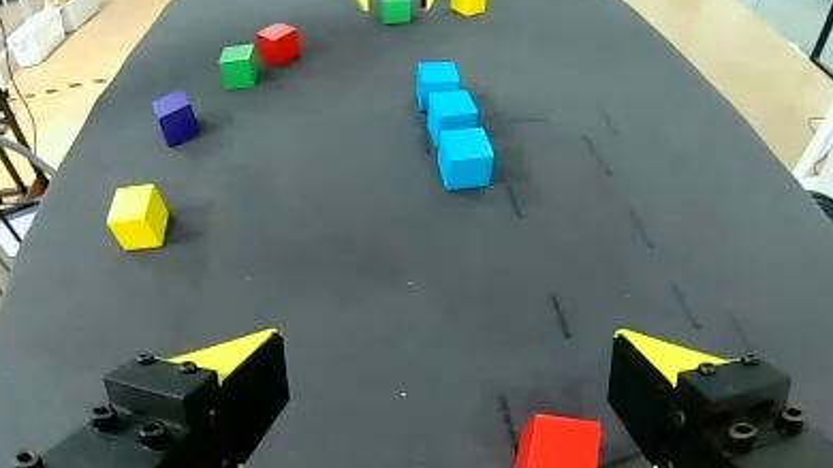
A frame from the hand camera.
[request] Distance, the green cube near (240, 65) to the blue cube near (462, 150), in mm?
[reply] It comes to 225 mm.
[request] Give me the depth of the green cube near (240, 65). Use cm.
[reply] Roughly 35.9 cm from the viewpoint.
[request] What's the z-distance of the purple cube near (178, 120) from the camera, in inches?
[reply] 11.9 in or so.
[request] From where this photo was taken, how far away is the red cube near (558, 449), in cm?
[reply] Depth: 16.0 cm.
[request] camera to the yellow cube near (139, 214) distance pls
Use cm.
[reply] It's roughly 22.2 cm from the lens.
